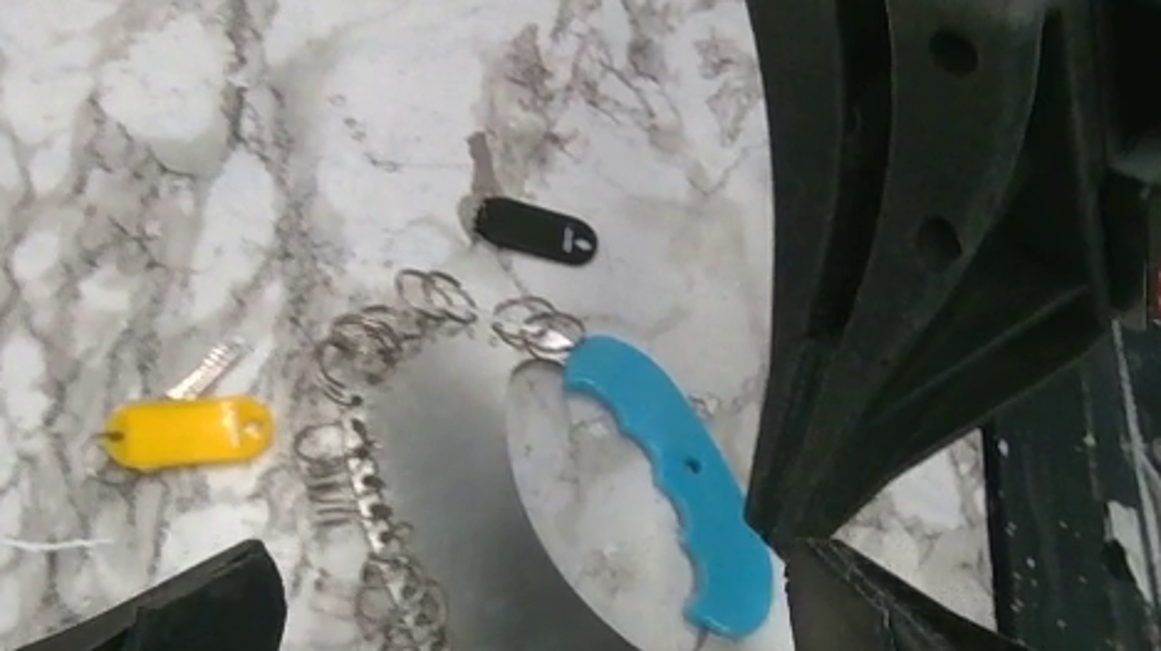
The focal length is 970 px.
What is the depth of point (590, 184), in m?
0.388
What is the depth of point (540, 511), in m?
0.317
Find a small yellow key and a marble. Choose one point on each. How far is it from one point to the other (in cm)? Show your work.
Small yellow key: at (157, 434), depth ≈ 28.9 cm
Marble: at (139, 107), depth ≈ 35.2 cm
Gap across the image ≈ 12.4 cm
Depth gap = 35.2 - 28.9 = 6.3 cm
Distance = sqrt(gap across the image^2 + depth gap^2) = sqrt(12.4^2 + 6.3^2) = 13.9 cm
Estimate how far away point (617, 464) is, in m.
0.332
